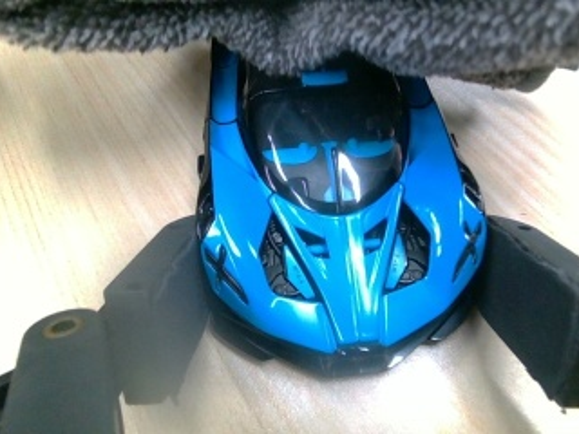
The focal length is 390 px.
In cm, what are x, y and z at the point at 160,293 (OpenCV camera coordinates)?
(-2.1, 1.2, 6.4)

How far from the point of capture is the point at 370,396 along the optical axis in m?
0.091

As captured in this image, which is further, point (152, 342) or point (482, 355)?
point (482, 355)

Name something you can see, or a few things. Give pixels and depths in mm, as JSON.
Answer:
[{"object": "blue toy car", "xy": [337, 235], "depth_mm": 87}]

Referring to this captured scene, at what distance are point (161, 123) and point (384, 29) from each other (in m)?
0.092

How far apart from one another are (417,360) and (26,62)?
17.7 cm

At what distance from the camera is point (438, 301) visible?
3.26 inches

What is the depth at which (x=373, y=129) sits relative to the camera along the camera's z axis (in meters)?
0.097

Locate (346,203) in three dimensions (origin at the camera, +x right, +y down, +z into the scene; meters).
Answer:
(0.013, -0.003, 0.090)

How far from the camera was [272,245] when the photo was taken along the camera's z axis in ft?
0.290

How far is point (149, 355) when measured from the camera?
6.4 centimetres

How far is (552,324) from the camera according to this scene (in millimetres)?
63

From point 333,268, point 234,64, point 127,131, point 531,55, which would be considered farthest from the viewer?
point 127,131

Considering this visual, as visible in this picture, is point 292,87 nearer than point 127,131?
Yes

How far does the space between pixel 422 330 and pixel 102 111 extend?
0.420 ft

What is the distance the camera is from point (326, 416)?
3.52 inches

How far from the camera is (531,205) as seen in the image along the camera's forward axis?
11.5 centimetres

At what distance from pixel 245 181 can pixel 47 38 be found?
49 millimetres
